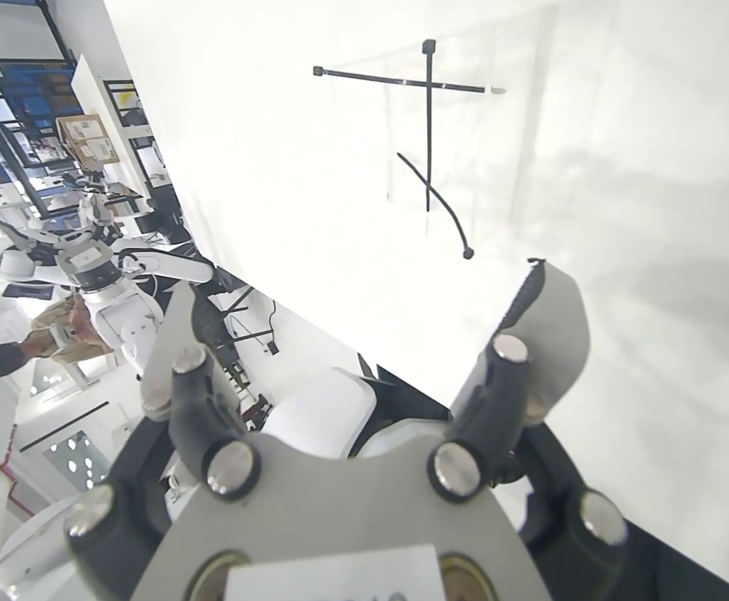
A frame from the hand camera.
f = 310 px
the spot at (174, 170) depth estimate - 56 centimetres
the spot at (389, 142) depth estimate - 19 centimetres
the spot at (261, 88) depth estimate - 26 centimetres
